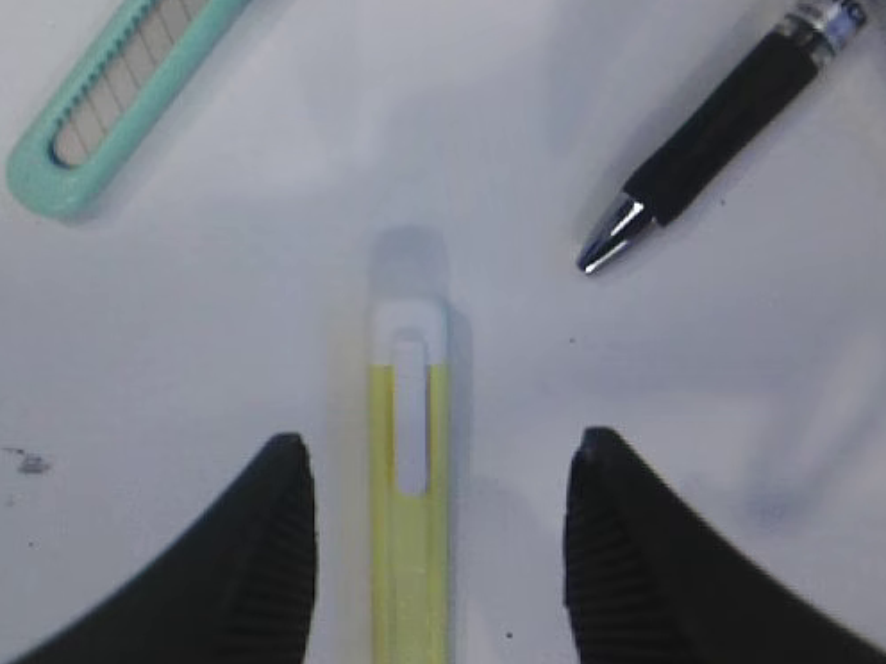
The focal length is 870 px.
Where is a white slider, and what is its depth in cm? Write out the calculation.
Location: (411, 432)
Opposite edges: (399, 489), (413, 300)
Apparent size = √((413 - 399)² + (489 - 300)²) = 190 px
Physical size ≈ 3.6 cm
Distance = focal length · physical size / apparent size = 870 · 3.6 / 190 = 16.5 cm
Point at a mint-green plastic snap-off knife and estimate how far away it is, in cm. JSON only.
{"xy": [165, 31], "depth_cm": 15.2}
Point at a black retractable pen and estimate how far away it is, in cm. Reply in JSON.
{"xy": [720, 138], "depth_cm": 15.9}
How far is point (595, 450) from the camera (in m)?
0.109
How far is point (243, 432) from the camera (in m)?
0.173
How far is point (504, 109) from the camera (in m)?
0.164
